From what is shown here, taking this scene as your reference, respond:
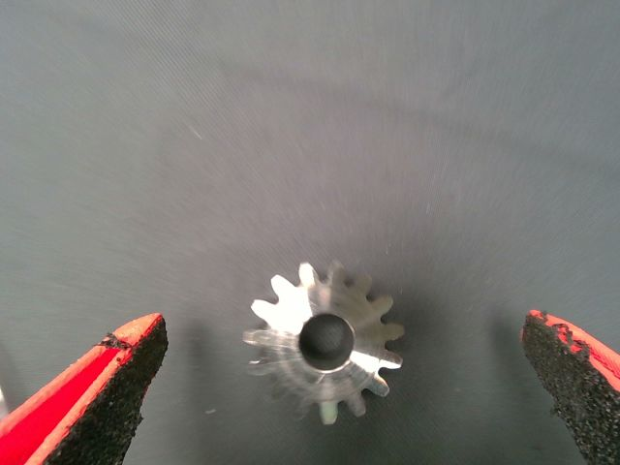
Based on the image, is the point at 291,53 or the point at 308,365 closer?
the point at 308,365

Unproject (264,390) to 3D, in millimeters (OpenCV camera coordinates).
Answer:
(-16, 51, 115)

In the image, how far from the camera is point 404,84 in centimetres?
13.1

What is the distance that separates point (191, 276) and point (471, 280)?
0.301ft

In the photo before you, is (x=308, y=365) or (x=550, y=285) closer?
(x=308, y=365)

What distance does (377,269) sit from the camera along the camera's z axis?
0.402 ft

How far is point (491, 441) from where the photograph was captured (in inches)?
4.61

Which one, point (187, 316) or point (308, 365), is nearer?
point (308, 365)

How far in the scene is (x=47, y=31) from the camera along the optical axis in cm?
12.3

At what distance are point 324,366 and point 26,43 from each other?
140mm

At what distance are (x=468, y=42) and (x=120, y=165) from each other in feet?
0.42

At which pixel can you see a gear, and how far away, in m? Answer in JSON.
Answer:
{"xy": [325, 341], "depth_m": 0.111}

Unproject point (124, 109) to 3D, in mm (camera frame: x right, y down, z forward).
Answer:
(-63, -39, 122)

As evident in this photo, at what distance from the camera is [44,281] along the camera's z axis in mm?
114

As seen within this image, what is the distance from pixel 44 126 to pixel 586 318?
0.624 feet

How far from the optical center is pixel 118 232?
0.12 m

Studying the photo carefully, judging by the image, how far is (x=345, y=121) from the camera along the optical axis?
5.05 inches

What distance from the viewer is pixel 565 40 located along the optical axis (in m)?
0.14
